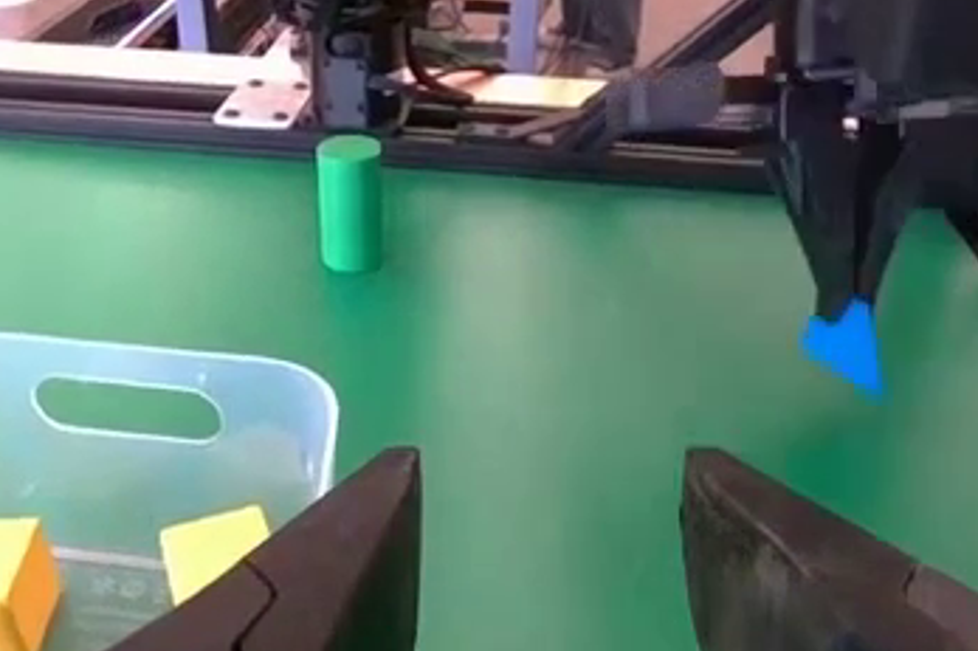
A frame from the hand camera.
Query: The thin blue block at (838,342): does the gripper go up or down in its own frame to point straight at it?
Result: down
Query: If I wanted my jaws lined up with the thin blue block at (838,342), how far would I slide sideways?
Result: 5.2 in to the right
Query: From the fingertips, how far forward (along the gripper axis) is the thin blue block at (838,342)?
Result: 9.5 in
